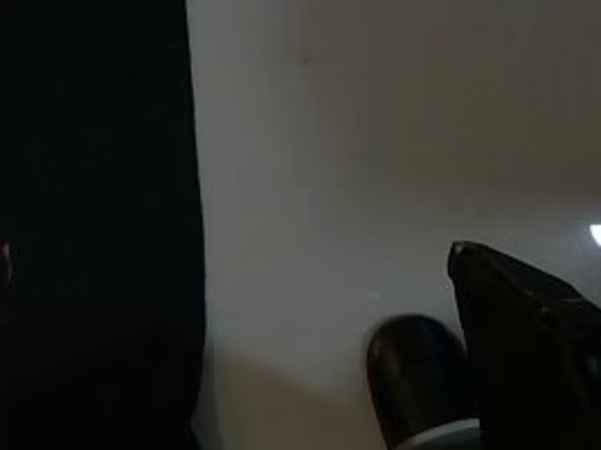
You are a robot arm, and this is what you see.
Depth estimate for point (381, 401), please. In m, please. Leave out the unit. 0.586
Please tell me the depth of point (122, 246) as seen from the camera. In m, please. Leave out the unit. 0.588
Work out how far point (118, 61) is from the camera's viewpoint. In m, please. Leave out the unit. 0.578
